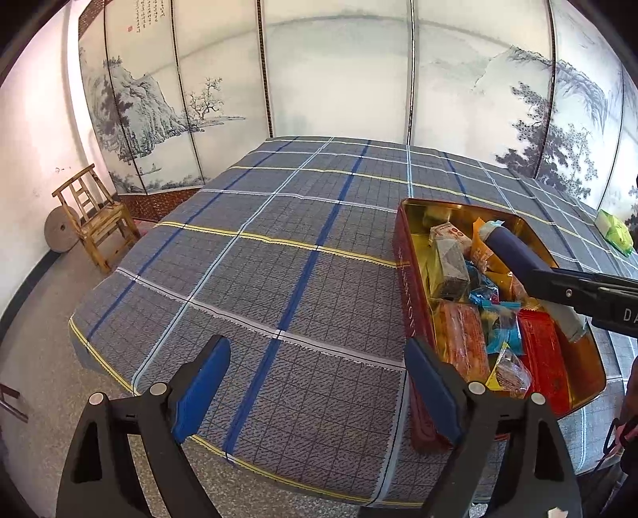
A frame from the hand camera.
Prompt: Which one is closer to the lens, the point at <227, 175> or the red tin at <407, 287>, in this image? Use a full sentence.
Response: In the depth comparison of the point at <227, 175> and the red tin at <407, 287>, the closer one is the red tin at <407, 287>.

Prompt: how far is it the point at <227, 175> to the point at <154, 121>
Use a full sentence.
Response: The straight-line distance between the point at <227, 175> and the point at <154, 121> is 99.0 centimetres.

Prompt: closest to cam between the point at <168, 118> and the orange-brown pack at <463, 339>? Use a full sentence.
Response: Comparing the point at <168, 118> and the orange-brown pack at <463, 339>, the smaller distance from the camera belongs to the orange-brown pack at <463, 339>.

Prompt: So how far away from us is the grey bar at <451, 267> in this picture? Use a full sentence.
Response: Relative to the camera, the grey bar at <451, 267> sits at a depth of 18.6 centimetres.

Prompt: When you look at this photo, can you tell me which of the two, the point at <366, 364> or the point at <351, 414>, is positioned farther away from the camera that took it? Use a full sentence.
Response: In this photo, of the point at <366, 364> and the point at <351, 414>, the more distant one is the point at <366, 364>.

Prompt: Along the viewing direction, how far away is the point at <371, 439>? Use a full sentence.
Response: The range from the camera to the point at <371, 439> is 12.9 centimetres.

Prompt: Between the red tin at <407, 287> and the orange-brown pack at <463, 339>, what's the distance? Use a full sentence.
Response: Measured point to point, the red tin at <407, 287> and the orange-brown pack at <463, 339> are 6.2 centimetres apart.

